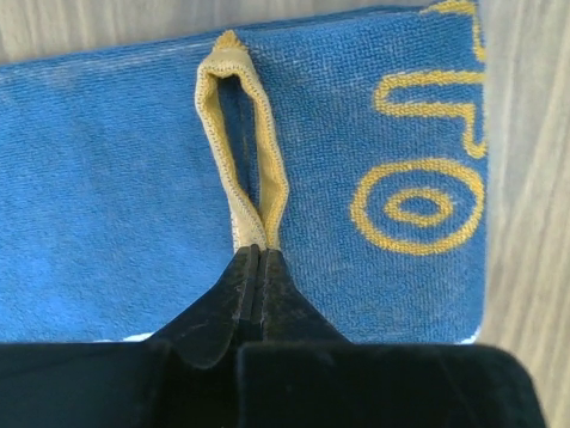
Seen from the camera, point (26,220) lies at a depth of 19.6 centimetres.
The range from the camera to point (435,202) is 16.7 centimetres.
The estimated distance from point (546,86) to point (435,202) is 6.3 centimetres.
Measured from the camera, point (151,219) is 19.3 centimetres away.
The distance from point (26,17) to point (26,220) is 8.2 centimetres.
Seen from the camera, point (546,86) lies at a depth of 17.5 centimetres.
